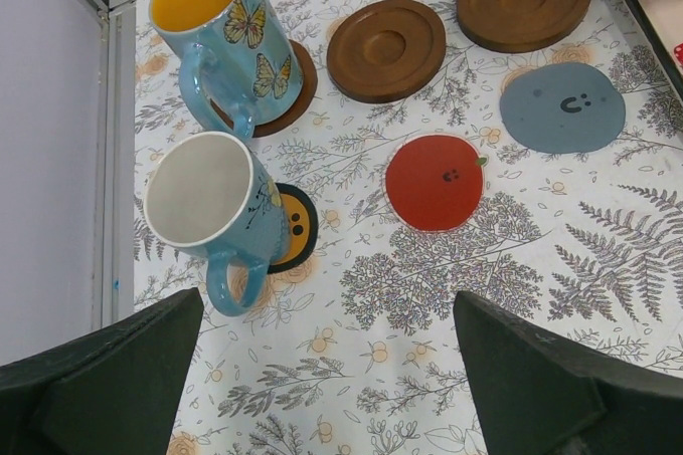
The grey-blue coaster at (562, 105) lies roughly 293 millimetres from the fingertips.
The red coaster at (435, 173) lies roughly 232 millimetres from the fingertips.
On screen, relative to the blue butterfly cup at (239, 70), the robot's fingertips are lower.
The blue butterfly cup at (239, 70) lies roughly 250 millimetres from the fingertips.
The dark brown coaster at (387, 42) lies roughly 329 millimetres from the fingertips.
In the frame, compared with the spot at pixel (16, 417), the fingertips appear higher.
